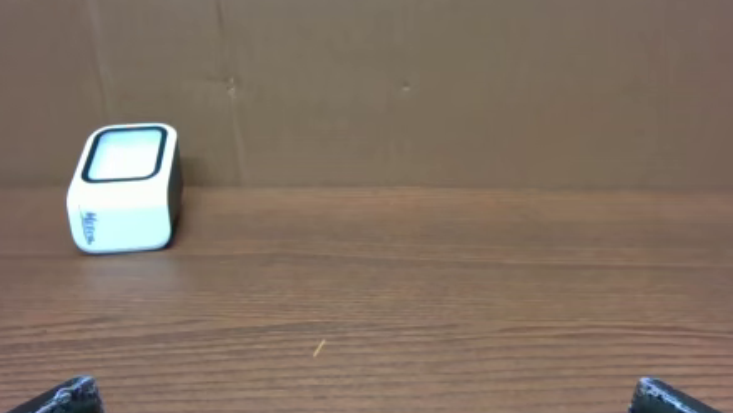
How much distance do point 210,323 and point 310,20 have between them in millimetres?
331

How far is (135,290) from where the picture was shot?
1.474ft

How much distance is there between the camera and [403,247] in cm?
51.3

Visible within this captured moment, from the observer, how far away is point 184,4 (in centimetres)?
56.7

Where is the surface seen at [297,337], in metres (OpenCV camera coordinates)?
(-0.051, 0.096, 0.394)

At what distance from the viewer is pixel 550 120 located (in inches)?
23.54

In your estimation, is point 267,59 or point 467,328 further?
point 267,59

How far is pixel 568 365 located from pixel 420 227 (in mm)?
218

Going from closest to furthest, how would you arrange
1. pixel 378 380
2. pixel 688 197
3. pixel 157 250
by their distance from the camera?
pixel 378 380, pixel 157 250, pixel 688 197

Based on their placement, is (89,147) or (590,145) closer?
(89,147)

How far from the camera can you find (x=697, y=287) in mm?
449

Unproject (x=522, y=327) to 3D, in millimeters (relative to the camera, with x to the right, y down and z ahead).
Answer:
(116, 90, 403)

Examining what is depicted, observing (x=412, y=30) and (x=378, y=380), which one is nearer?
(x=378, y=380)

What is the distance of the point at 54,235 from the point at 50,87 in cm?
18.6

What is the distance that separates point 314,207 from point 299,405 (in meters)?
0.287

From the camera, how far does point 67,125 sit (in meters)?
0.629

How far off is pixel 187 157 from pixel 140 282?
215 mm

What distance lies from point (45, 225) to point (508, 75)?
1.684 ft

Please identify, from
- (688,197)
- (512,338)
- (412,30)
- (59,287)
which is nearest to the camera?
(512,338)

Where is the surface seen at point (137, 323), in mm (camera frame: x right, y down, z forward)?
(-175, 90, 410)

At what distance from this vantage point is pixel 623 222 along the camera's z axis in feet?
1.822

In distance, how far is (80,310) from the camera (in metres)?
0.426

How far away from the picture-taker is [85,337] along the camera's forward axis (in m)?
0.396
